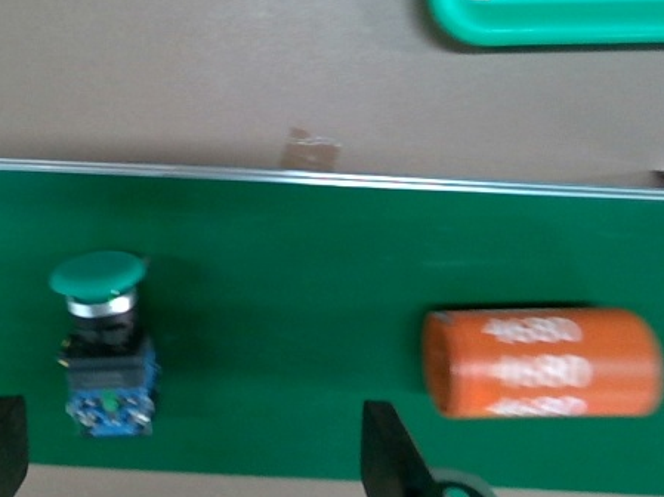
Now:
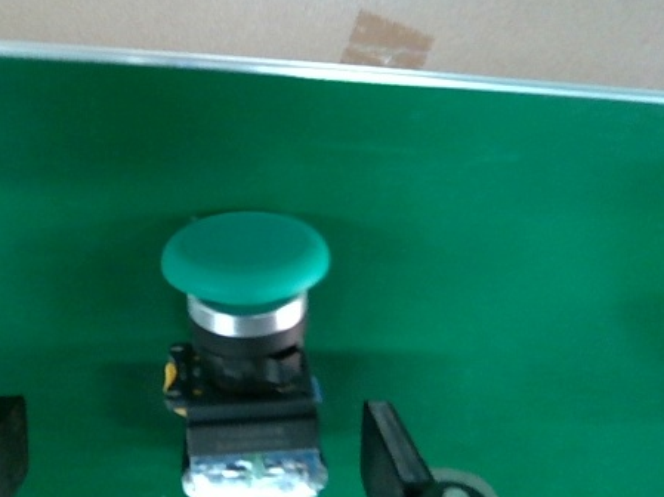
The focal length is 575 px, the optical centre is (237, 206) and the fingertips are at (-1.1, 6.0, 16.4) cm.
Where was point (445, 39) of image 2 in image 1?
[348, 146]
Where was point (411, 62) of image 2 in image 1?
[327, 161]
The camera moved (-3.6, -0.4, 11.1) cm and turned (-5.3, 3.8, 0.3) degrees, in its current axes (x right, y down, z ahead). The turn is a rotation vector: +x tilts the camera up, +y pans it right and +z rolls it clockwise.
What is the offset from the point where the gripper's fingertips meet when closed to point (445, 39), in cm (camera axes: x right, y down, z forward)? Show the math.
In image 1: (348, 146)
Lens distortion: small
With the camera's turn undone = (348, 146) rotated by (5.3, -3.8, -0.3) degrees = (310, 92)
Shift in x = 310 - 445 = -135 px
Pixels from centre = 310 - 237 = 73 px
Depth = (focal length * move right - pixels from centre * move ahead) / shift = (575 * (-3.6) - 73 * 11.1) / (-135) = (-2070 - 810.3) / (-135) = -2880.3 / (-135) = 21.3 cm
Right of the camera = (x - centre x) * depth / focal length = (445 - 237) * 21.3 / 575 = 7.7 cm
Down from the camera = (y - centre y) * depth / focal length = (39 - 206) * 21.3 / 575 = -6.2 cm
From the fingertips = (right, down, depth) - fingertips = (7.7, -6.2, 21.3) - (-1.1, 6.0, 16.4) = (8.8, -12.2, 4.9) cm
Would closing now pinch that exact spot? no
